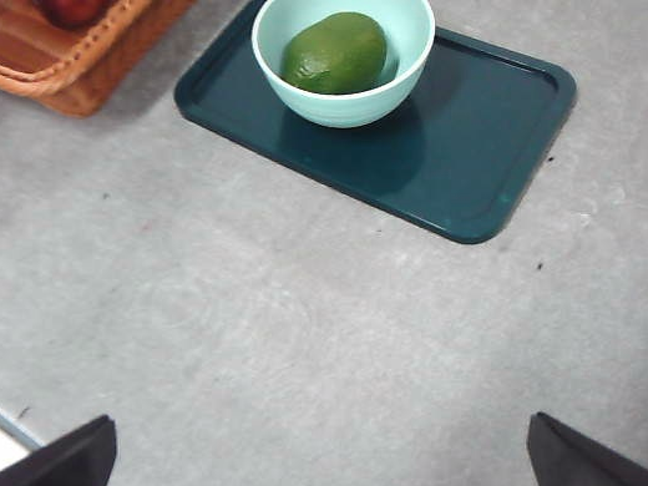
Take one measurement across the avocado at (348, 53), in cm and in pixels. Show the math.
True span ≈ 6.9 cm
Edges: (284, 53), (386, 53)
Apparent span = 386 − 284 = 102 px
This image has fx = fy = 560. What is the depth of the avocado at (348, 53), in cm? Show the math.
Distance = focal length × true span / apparent span = 560 × 6.9 / 102 = 37.9 cm
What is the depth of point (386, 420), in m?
0.321
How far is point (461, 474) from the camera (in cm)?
30.5
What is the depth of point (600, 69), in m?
0.414
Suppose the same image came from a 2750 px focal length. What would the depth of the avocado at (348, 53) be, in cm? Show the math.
Distance = focal length × true span / apparent span = 2750 × 6.9 / 102 = 186.0 cm
